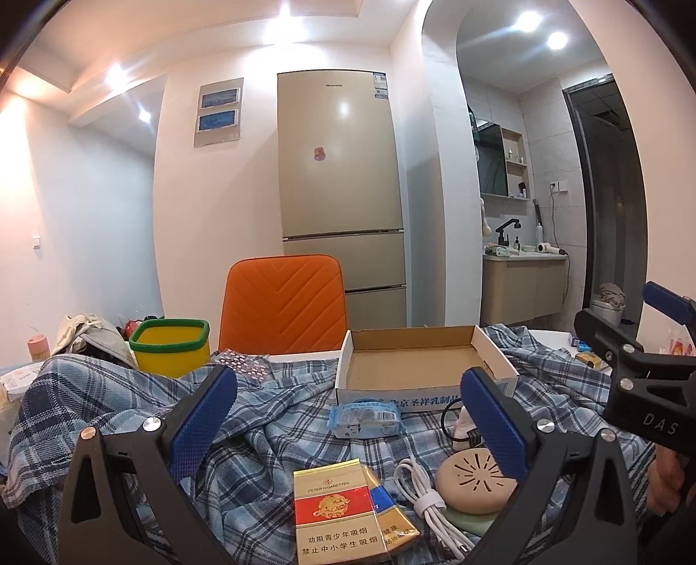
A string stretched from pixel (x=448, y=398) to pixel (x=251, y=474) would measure 0.238 m.
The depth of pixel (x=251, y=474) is 0.200 m.
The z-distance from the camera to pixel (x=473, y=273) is 1.294 m.
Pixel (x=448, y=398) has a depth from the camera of 0.291 m.
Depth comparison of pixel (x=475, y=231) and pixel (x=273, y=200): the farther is pixel (x=273, y=200).
